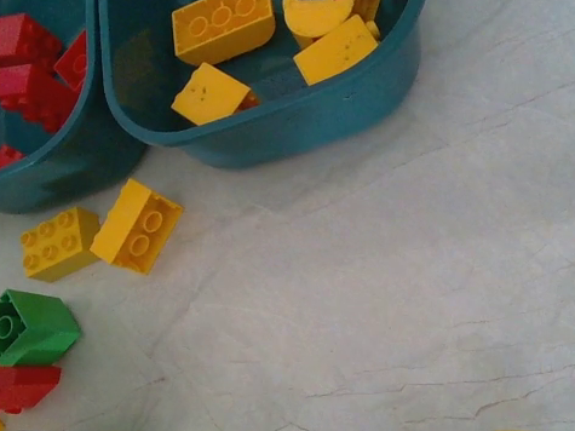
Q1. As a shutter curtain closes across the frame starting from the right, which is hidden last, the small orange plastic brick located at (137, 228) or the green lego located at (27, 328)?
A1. the green lego

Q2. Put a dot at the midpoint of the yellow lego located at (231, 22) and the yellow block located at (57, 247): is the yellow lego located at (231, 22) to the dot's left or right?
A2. right

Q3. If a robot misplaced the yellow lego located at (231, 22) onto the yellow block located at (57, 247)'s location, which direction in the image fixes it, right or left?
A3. right

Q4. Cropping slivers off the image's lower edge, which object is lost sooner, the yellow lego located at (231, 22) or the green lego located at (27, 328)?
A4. the green lego

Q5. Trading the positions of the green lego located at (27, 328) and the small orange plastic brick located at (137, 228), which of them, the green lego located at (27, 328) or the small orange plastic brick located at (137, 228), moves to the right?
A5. the green lego

